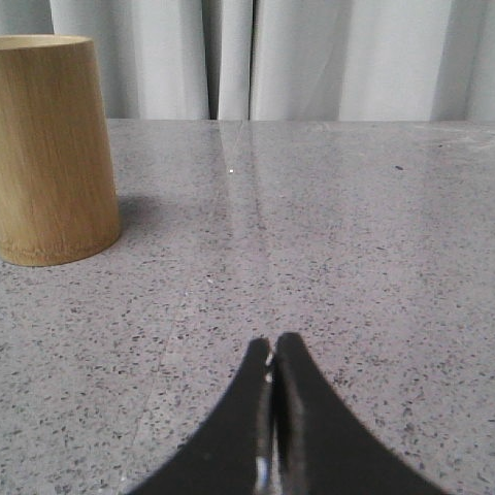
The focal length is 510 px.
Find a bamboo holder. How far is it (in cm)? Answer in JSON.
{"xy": [24, 92], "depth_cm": 27.2}
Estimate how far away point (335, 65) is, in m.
0.666
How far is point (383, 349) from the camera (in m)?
0.247
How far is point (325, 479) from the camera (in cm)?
6.3
